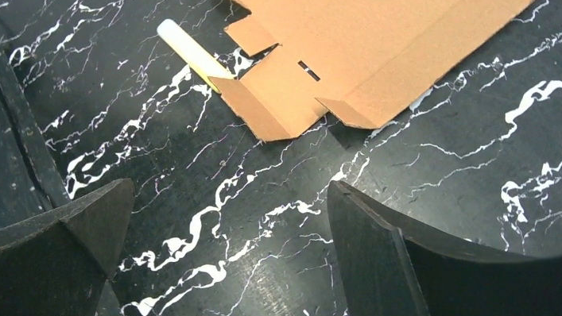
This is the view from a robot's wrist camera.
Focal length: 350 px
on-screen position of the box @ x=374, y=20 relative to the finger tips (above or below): above
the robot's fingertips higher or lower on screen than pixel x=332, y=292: higher
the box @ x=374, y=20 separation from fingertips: 10.6 in
